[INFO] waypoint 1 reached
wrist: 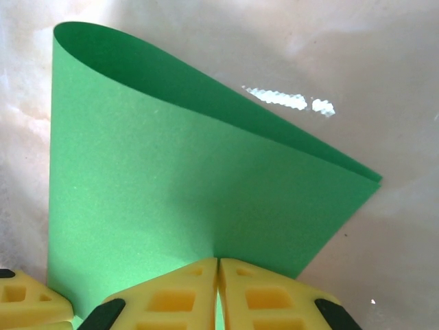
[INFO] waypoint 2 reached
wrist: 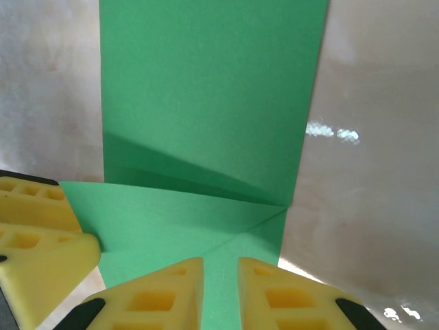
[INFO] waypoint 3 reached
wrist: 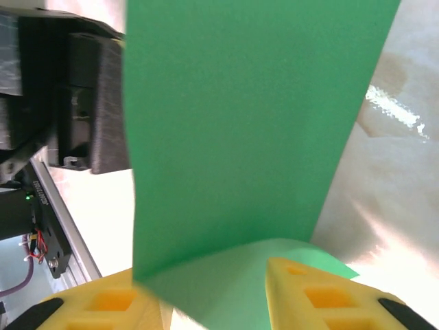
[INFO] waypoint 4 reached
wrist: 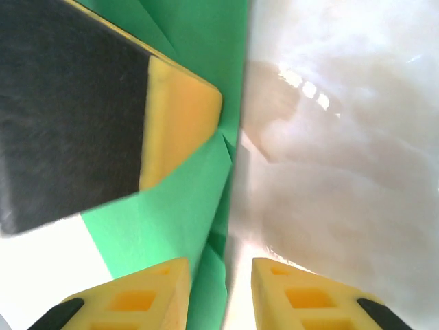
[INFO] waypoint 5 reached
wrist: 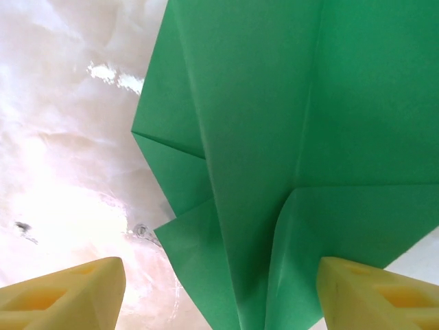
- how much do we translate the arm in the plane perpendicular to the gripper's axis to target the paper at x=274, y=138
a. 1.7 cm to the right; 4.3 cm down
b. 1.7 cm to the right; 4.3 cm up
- b
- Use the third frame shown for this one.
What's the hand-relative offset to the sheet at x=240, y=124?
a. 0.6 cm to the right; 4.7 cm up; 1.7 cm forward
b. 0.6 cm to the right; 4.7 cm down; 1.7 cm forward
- a
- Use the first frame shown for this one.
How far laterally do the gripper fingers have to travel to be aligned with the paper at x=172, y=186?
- 1.5 cm to the left
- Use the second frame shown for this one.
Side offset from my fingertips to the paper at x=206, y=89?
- 0.6 cm to the left
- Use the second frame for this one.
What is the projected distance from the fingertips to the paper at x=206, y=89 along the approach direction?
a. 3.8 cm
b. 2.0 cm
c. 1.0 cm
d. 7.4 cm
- a
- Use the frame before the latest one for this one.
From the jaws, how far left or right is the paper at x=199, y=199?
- 0.9 cm to the left
